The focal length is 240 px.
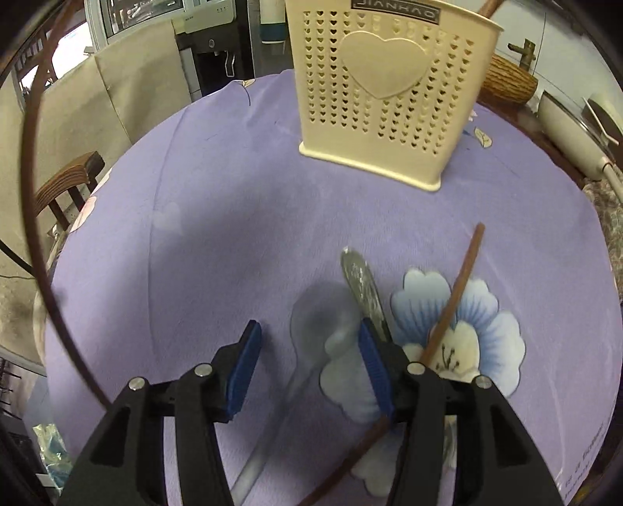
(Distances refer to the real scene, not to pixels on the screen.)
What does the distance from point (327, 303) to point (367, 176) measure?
11.6cm

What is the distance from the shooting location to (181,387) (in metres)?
0.061

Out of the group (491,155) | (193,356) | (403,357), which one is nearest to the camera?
(403,357)

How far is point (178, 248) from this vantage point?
0.508ft

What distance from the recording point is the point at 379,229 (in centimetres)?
15.9

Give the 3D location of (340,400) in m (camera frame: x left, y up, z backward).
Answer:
(-0.015, -0.070, -0.107)

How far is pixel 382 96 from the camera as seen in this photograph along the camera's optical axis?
129mm

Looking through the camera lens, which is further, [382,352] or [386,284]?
[386,284]

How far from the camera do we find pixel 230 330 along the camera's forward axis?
12.6cm

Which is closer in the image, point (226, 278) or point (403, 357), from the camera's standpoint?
point (403, 357)

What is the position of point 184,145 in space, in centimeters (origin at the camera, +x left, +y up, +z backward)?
(14.9, 14.0, -22.8)

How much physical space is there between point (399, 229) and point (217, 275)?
12.7 cm

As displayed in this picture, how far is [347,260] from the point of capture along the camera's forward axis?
0.147 metres

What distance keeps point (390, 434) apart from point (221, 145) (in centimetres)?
28.2

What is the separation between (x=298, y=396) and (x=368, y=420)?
3.9 centimetres

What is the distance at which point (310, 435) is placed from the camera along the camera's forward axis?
0.098 m

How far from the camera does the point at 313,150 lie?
200 mm
